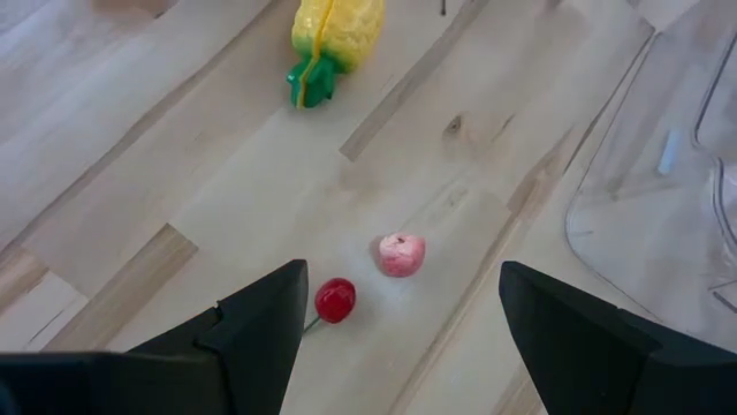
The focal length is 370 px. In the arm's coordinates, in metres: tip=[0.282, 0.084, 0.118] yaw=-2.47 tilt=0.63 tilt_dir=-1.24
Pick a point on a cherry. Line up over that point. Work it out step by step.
Cherry: at (335, 300)
Going straight down, the gripper lands at: (346, 288)
Error right in the picture ~ -0.006 m
Error up in the picture ~ -0.006 m
Picture right, in the arm's axes = (cos(yaw), sin(yaw)) = (cos(-2.47), sin(-2.47)) = (-0.783, -0.622)
Picture up, in the arm's axes = (-sin(yaw), cos(yaw)) = (0.622, -0.783)
Move = error right * picture right + error up * picture up = -0.006 * (-0.783, -0.622) + (-0.006) * (0.622, -0.783) = (0.001, 0.008) m
Goal = tip + move = (0.282, 0.084) + (0.001, 0.008) = (0.283, 0.092) m
Length of the move = sqrt(0.001**2 + 0.008**2) = 0.008 m
Already lined up (within 0.02 m)? 0.008 < 0.02, so yes
